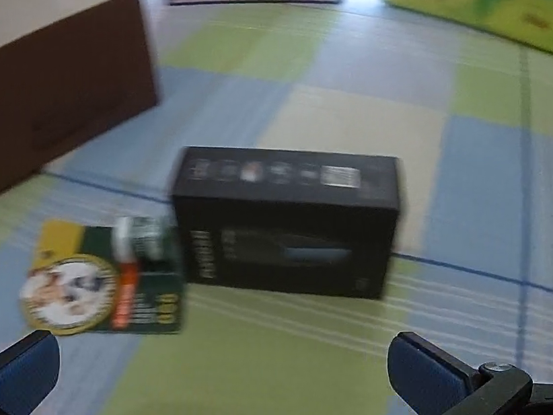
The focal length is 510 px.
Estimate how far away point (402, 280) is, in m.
0.307
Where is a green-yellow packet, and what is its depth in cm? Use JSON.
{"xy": [105, 285], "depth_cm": 32.6}
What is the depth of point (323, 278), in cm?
29.3
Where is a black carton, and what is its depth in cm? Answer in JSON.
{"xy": [286, 231], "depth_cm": 27.2}
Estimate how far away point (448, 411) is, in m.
0.072
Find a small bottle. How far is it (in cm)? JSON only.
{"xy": [140, 238], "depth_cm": 31.7}
